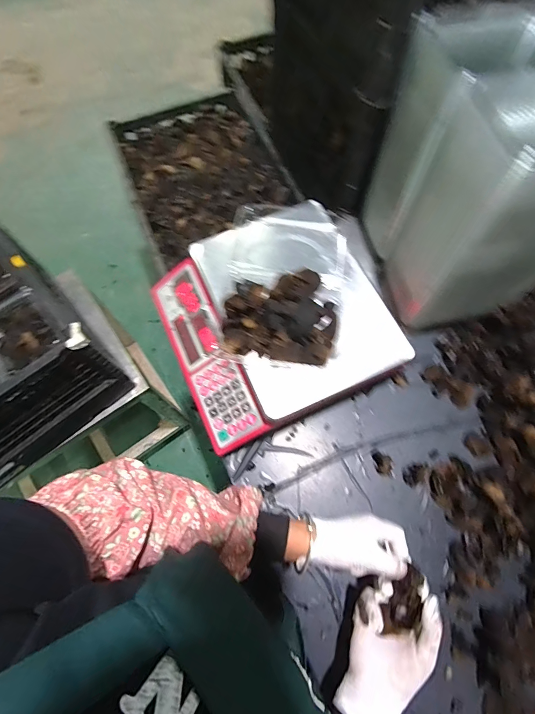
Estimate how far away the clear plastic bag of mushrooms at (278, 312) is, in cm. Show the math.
Edges: (221, 324), (338, 323)
Actual size ≈ 16.3 cm
Size in the image = √((338 − 221)² + (324 − 323)²) = 117 px
Focal length ≈ 350 px
Depth = focal length × actual size ÷ size in the image = 350 × 16.3 ÷ 117 = 48.8 cm
